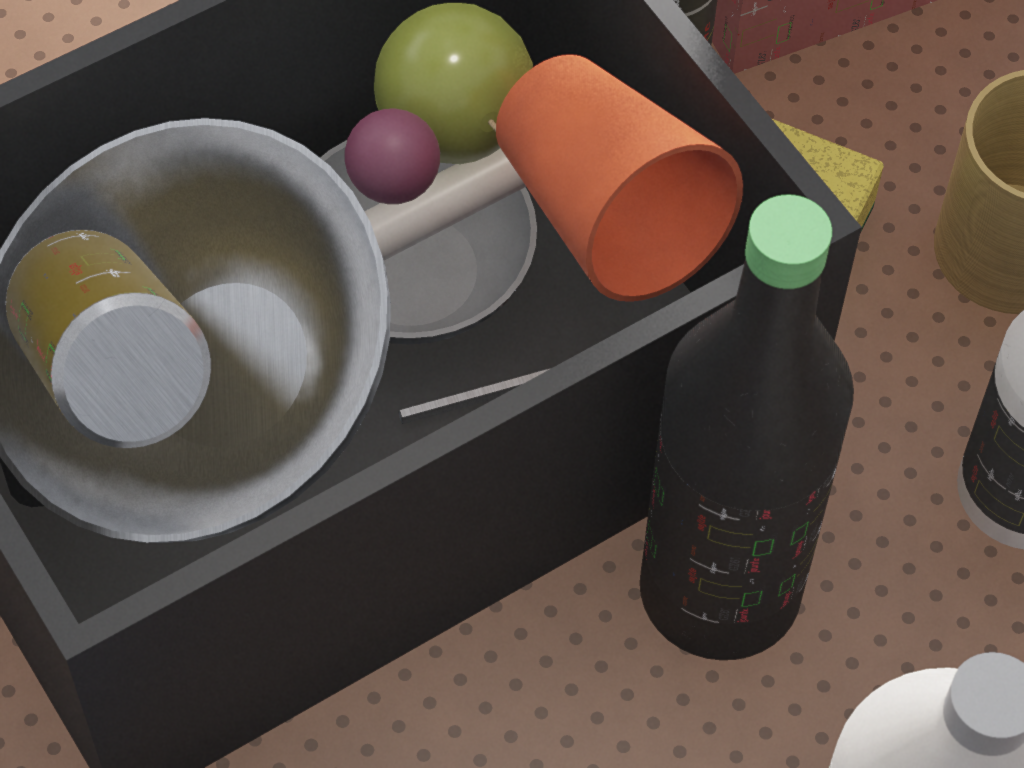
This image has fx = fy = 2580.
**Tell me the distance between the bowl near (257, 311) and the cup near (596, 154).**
18.0cm.

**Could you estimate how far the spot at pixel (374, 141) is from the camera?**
113.7cm.

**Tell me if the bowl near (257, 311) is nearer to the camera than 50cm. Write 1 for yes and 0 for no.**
0

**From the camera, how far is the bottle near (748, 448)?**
101.9cm.

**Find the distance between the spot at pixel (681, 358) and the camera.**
103.6cm.

